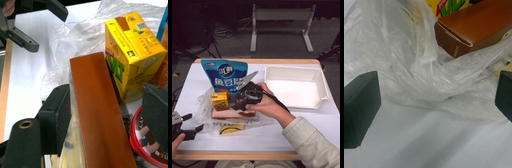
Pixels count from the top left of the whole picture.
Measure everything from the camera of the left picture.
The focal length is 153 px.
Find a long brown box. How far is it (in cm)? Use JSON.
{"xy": [96, 105], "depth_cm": 17.3}
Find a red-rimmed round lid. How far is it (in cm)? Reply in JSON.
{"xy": [144, 140], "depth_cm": 13.6}
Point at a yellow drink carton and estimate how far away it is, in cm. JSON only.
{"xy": [131, 52], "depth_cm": 14.5}
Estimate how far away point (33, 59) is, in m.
0.291
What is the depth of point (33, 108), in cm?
24.2
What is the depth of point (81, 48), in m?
0.236
